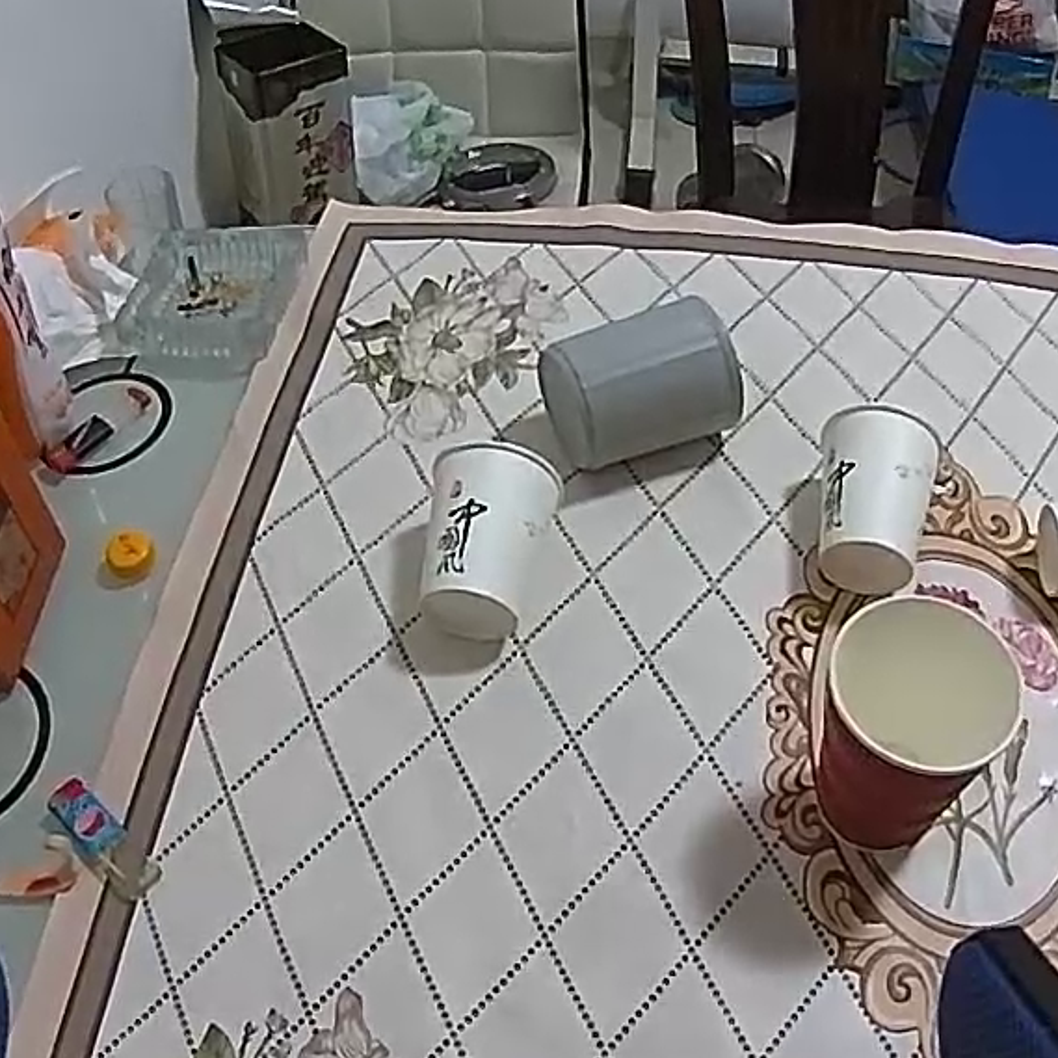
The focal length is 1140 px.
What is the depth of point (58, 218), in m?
0.823
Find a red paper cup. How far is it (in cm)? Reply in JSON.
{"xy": [925, 692], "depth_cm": 46.1}
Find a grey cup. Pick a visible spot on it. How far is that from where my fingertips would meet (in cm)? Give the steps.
Where the fingertips would meet: at (461, 897), depth ≈ 13.1 cm
Grey cup: at (646, 382), depth ≈ 64.6 cm
Ahead = object depth - fingertip depth = 64.6 - 13.1 = 51.5 cm
Right of the fingertips ≈ 10.6 cm
Down from the fingertips ≈ -16.0 cm
Total distance = √(ahead² + right² + down²) = √(51.5² + 10.6² + (-16.0)²) = 55.0 cm
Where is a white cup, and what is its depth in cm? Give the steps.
Location: (491, 491)
Edges: (477, 638), (501, 441)
Size in the image = √((501 - 477)² + (638 - 441)²) = 198 px
Physical size ≈ 10.8 cm
Distance from the camera = focal length · physical size / size in the image = 1140 · 10.8 / 198 = 62.2 cm
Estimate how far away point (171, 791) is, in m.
0.585
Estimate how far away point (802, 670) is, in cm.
60.0
